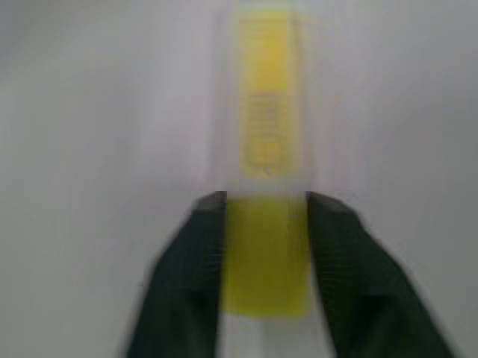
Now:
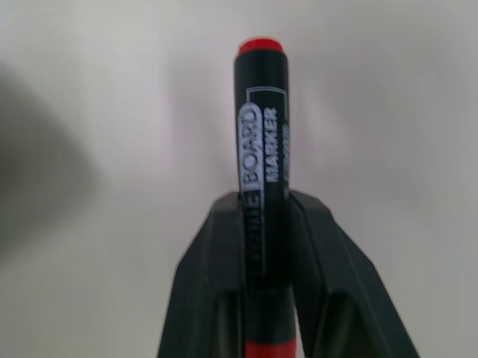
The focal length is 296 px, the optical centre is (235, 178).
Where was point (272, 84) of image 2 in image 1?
moved
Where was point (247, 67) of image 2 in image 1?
moved
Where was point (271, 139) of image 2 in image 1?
moved
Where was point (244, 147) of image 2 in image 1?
moved
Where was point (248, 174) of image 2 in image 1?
moved
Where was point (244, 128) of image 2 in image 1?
moved
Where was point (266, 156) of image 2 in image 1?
moved
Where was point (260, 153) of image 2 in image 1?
moved
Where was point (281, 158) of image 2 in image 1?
moved
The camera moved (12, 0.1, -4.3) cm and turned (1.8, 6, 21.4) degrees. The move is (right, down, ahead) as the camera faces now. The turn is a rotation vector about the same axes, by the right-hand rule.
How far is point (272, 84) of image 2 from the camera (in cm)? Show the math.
Same point in image 1: it moved, so can't triangulate
Estimated depth ~ 8.3 cm
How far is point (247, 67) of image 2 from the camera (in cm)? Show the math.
Same point in image 1: it moved, so can't triangulate
Estimated depth ~ 8.4 cm
